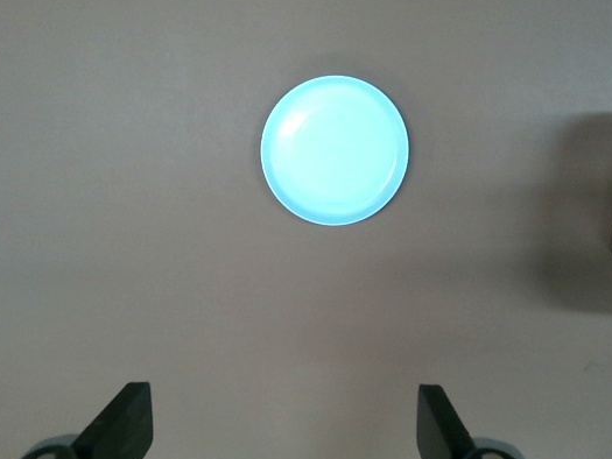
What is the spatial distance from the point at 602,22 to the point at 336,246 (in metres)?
0.413

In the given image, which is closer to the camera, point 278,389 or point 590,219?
point 590,219

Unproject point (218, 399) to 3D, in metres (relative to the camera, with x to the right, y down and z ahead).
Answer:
(-0.129, 0.252, 0.665)

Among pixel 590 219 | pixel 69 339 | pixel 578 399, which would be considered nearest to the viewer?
pixel 590 219

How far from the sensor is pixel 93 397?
685 mm

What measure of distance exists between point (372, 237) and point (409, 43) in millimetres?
244

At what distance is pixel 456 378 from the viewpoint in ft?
2.042

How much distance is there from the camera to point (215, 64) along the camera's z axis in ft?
1.894

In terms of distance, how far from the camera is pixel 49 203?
0.633m

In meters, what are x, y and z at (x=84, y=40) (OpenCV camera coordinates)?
(-0.285, -0.244, 0.587)

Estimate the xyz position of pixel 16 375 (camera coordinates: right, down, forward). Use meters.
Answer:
(-0.444, 0.225, 0.690)

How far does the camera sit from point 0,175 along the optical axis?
0.633m

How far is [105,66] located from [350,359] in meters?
0.511

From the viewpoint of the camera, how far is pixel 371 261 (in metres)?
0.604

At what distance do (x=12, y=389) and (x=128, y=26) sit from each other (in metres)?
0.569

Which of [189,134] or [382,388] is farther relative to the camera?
[382,388]

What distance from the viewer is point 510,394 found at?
619mm

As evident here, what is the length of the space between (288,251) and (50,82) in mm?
386

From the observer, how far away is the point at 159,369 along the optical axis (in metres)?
0.665

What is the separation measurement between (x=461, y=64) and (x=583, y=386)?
46.3 cm

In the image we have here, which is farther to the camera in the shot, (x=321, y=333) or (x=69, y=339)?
(x=69, y=339)

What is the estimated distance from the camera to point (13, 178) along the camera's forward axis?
2.073 ft

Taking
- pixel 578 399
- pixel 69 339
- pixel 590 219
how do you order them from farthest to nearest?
pixel 69 339 > pixel 578 399 > pixel 590 219
